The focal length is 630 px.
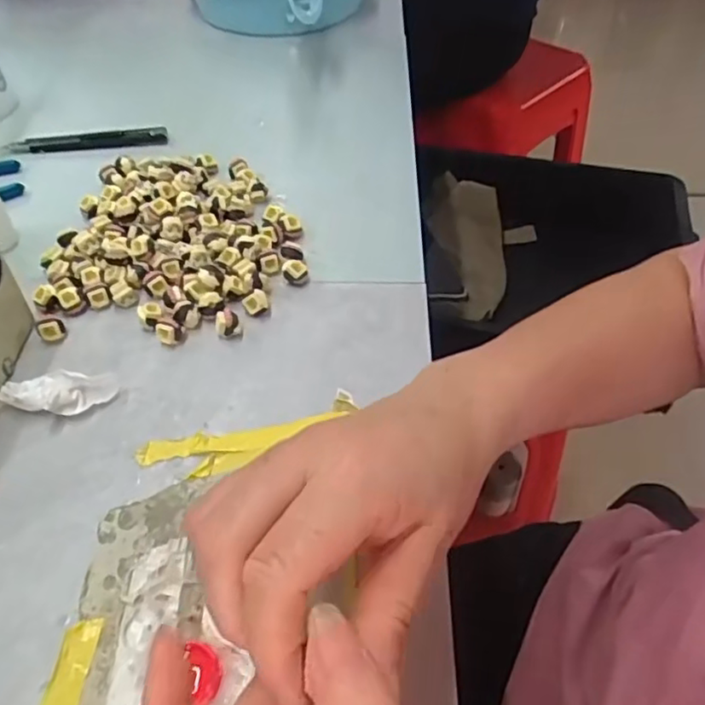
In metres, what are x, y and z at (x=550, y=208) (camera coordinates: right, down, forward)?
(0.281, -0.205, 0.902)

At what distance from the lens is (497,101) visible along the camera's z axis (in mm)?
1109

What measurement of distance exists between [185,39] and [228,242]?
0.399m

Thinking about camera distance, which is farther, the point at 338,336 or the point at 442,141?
the point at 442,141

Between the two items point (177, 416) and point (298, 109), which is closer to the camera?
point (177, 416)

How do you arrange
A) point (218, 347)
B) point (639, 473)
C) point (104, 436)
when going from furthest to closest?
point (639, 473) > point (218, 347) > point (104, 436)

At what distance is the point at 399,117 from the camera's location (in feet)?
2.077

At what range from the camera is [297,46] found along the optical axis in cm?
63.9

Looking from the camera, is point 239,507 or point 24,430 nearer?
point 239,507

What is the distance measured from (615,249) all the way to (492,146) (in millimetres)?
394

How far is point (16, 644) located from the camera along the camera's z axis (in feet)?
0.878

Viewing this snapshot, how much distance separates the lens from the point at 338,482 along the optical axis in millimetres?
199

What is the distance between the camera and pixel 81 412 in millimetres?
344

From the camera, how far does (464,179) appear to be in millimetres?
883

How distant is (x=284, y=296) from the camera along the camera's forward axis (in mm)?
409

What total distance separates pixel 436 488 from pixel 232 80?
1.887 ft

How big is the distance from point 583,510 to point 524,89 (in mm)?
825

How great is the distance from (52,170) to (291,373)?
1.025 ft

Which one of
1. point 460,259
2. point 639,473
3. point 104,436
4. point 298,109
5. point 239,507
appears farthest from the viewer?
point 460,259

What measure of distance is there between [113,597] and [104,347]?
157mm

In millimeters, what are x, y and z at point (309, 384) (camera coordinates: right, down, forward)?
(-25, 19, 360)

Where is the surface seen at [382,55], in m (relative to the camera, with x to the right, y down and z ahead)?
(0.031, -0.310, 0.650)

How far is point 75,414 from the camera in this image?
13.50 inches
